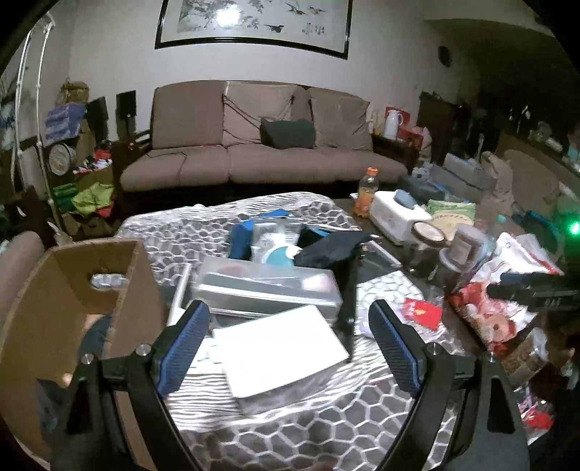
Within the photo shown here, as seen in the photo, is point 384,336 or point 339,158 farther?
point 339,158

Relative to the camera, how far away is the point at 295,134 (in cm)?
141.4

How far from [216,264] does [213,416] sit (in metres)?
0.20

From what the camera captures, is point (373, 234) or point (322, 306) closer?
point (322, 306)

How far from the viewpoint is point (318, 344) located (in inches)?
8.40

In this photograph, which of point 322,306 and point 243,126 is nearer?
point 322,306

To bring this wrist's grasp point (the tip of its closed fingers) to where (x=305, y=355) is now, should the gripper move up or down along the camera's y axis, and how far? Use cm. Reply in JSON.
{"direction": "down", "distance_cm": 7.6}

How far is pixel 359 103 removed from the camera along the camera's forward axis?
1.60 metres

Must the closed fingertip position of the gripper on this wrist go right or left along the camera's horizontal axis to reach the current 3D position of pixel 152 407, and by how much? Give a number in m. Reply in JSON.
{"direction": "left", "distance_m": 0.042}

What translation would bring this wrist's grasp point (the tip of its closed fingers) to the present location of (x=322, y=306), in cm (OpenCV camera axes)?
(4.1, 4.4, 14.0)

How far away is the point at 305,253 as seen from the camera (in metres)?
0.35

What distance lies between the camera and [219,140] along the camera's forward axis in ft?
4.62

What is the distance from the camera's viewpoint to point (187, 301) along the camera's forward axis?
316mm

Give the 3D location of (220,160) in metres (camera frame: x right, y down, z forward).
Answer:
(-0.372, -0.446, 1.114)

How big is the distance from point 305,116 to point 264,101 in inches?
13.79

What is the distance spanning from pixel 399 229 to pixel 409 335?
0.53 m

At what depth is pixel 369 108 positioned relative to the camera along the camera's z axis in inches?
73.60

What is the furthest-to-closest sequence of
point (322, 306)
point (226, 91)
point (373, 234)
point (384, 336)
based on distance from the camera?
point (226, 91) > point (373, 234) > point (322, 306) > point (384, 336)

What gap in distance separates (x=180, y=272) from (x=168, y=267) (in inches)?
1.45

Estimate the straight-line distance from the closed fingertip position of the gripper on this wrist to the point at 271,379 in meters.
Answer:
0.10

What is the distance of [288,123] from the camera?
1408mm

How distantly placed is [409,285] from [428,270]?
0.255 ft

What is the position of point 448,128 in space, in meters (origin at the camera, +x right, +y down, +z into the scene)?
(1.842, -1.321, 1.843)

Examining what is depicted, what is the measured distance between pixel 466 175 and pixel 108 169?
5.928ft

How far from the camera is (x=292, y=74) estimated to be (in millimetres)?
1527

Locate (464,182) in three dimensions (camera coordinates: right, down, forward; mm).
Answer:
(698, -239, 667)

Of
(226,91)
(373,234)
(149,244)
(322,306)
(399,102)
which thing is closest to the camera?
(322,306)
